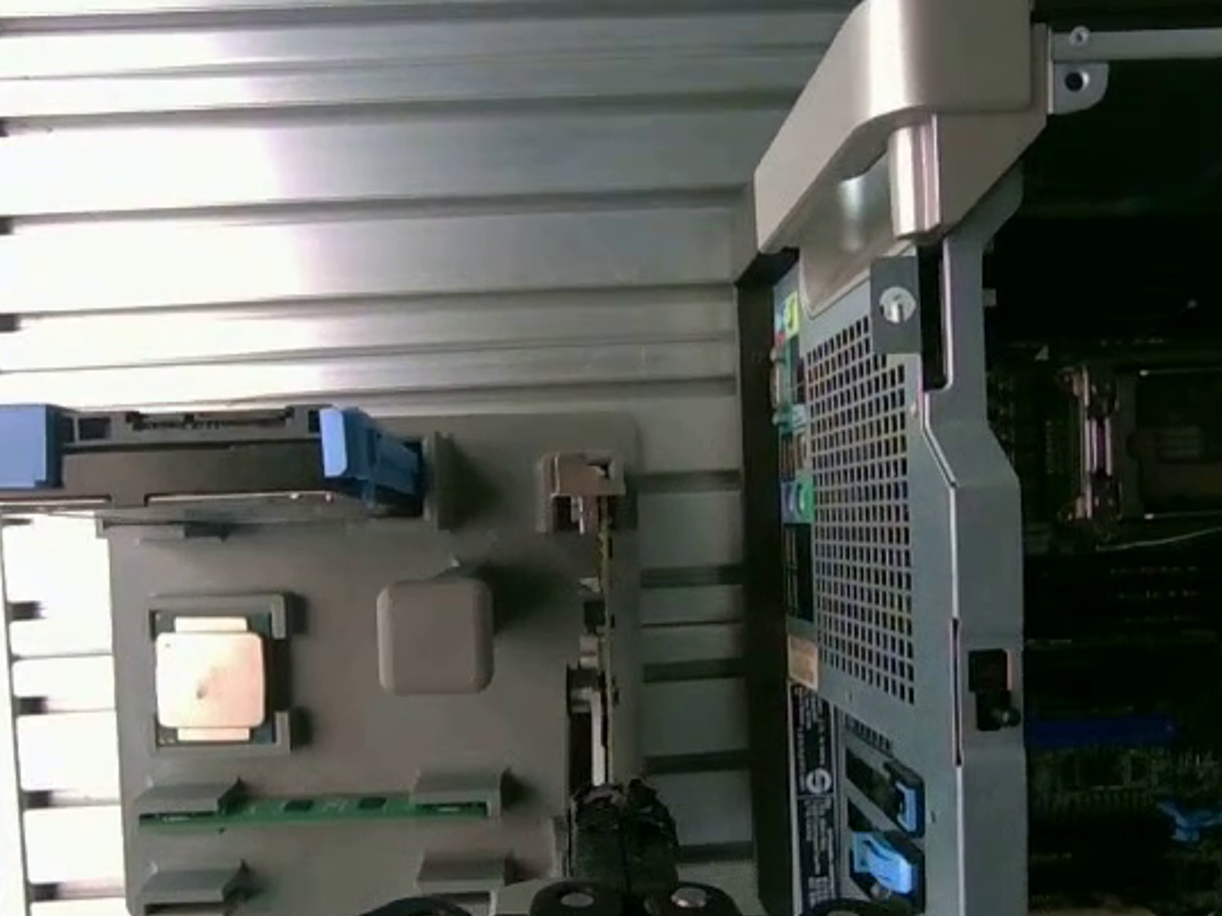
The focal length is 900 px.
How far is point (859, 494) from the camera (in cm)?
27.9
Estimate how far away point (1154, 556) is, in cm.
36.4
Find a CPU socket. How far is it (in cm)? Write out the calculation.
Position in the image: (1179, 428)
Opposite edges: (1175, 352), (1175, 535)
Apparent span = 535 − 352 = 183 px
Physical span ≈ 7.4 cm
Distance = focal length × physical span ÷ apparent span = 900 × 7.4 ÷ 183 = 36.4 cm
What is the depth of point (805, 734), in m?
0.368
